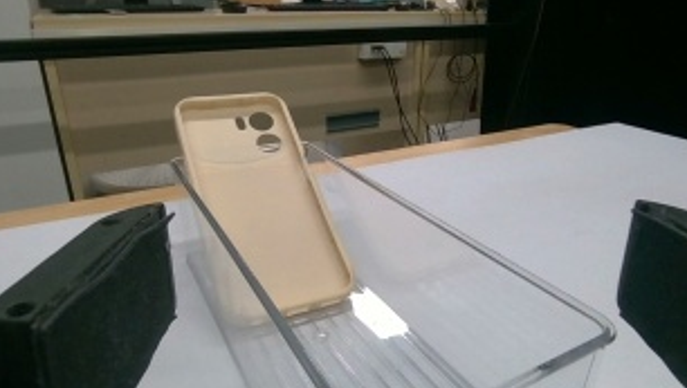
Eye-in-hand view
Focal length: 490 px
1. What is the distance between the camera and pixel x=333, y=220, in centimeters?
32.4 centimeters
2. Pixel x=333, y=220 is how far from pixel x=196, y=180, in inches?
3.6 inches
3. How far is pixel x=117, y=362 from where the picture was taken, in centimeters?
7.4 centimeters
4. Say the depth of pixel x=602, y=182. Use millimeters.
493 millimeters
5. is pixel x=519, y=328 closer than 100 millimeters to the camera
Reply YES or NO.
NO
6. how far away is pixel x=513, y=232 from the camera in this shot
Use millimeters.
389 millimeters
